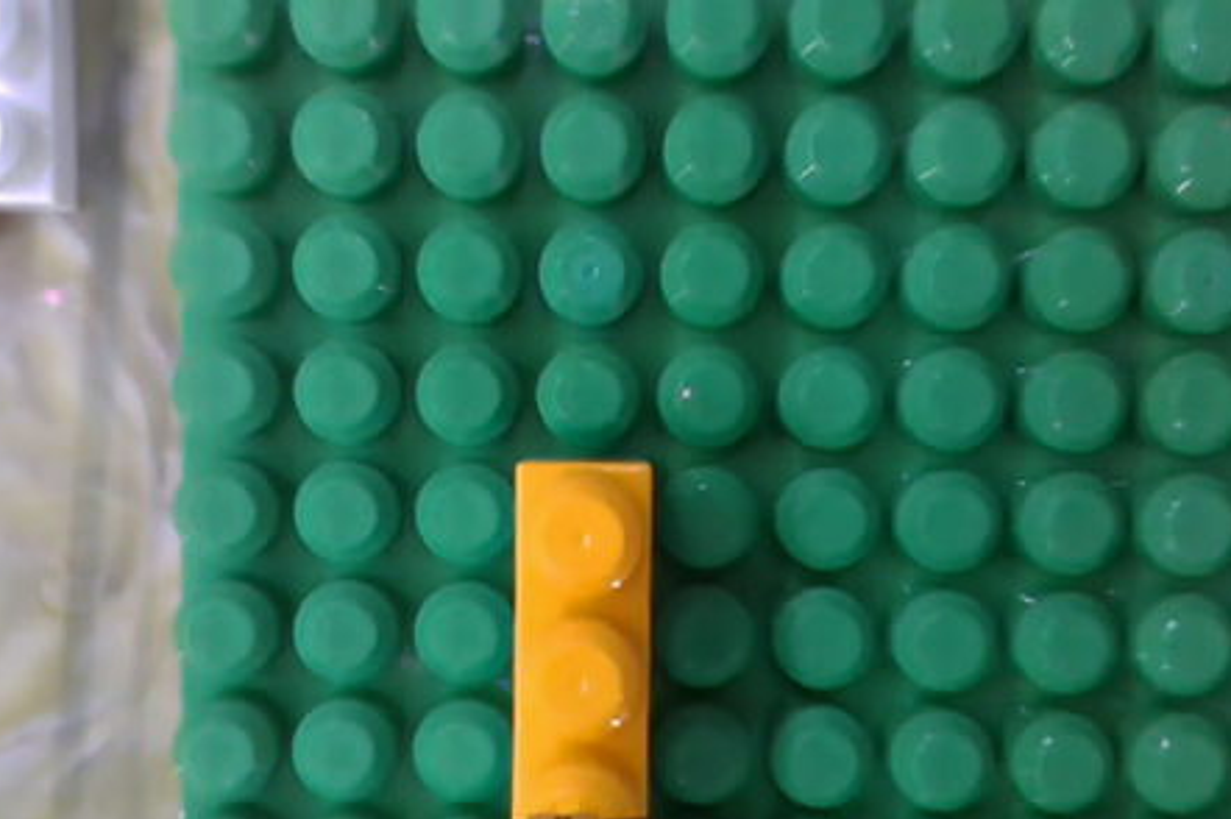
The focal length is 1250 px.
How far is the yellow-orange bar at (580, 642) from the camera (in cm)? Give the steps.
Actual size ≈ 3.0 cm
Endpoints: (516, 642), (650, 642)
Size in pixels = 650 − 516 = 134 px
Distance from the camera = focal length × actual size / size in pixels = 1250 × 3.0 / 134 = 28.0 cm
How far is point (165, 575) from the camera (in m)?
0.39
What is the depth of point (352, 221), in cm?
32.3
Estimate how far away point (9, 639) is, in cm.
38.7
